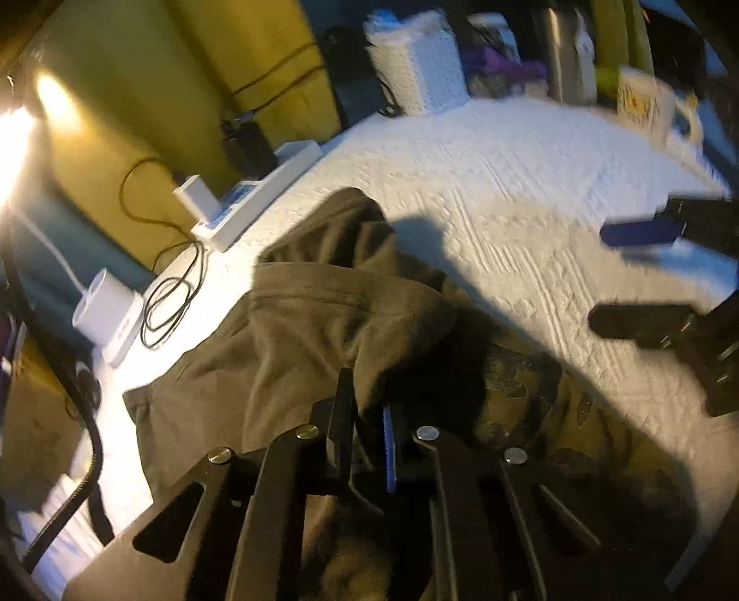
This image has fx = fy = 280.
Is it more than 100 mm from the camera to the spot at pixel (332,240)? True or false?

true

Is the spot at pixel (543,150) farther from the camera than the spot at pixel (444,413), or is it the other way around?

the spot at pixel (543,150)

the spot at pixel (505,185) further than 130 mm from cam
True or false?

true

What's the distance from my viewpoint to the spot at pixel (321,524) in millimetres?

~95 mm

